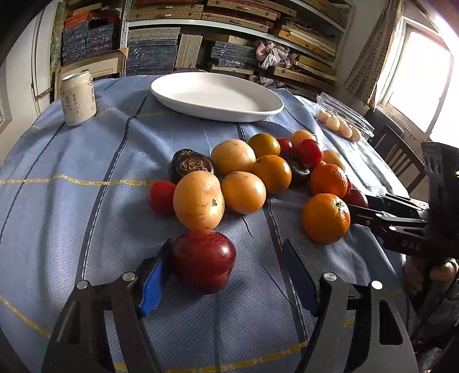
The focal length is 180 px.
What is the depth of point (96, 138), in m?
0.184
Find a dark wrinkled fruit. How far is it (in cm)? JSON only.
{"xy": [187, 161], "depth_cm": 15.7}
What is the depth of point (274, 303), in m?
0.110
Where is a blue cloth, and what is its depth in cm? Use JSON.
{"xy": [97, 203], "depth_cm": 12.9}
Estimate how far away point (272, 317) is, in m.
0.102
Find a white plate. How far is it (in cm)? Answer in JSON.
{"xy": [201, 95], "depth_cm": 32.6}
